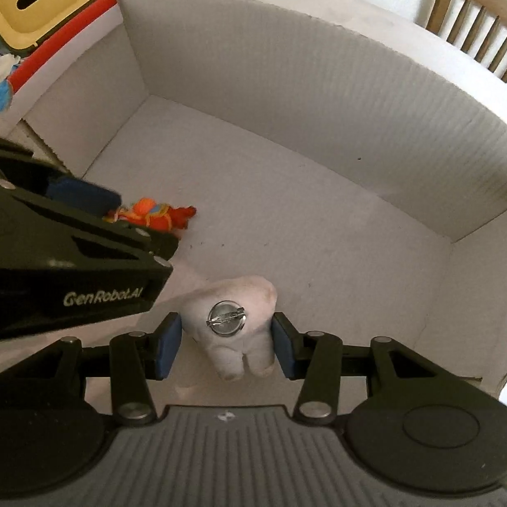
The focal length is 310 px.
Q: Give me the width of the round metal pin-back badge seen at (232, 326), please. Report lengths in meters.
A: 0.014
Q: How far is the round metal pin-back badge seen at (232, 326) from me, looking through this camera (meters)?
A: 0.117
